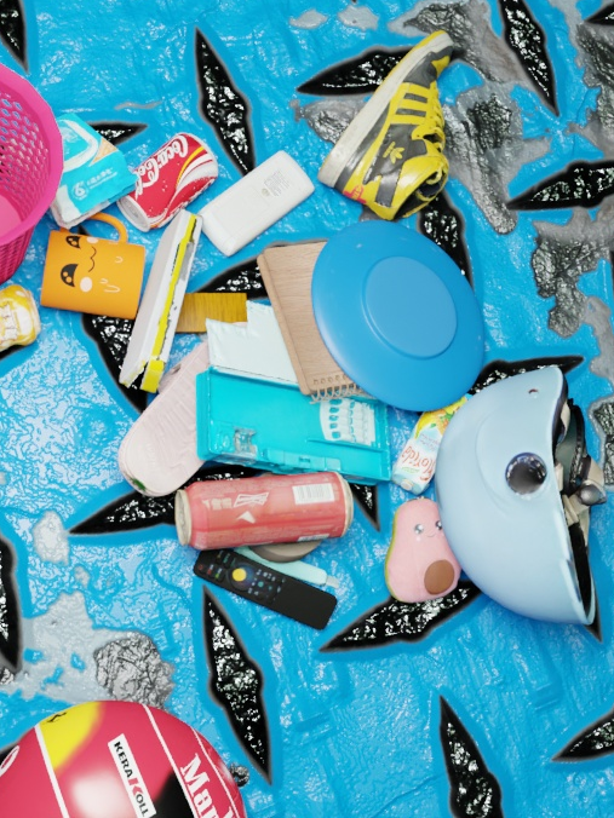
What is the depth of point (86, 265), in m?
1.110
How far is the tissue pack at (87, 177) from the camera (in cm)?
114.5
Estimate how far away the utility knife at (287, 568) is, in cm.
116.1
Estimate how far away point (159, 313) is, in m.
1.111
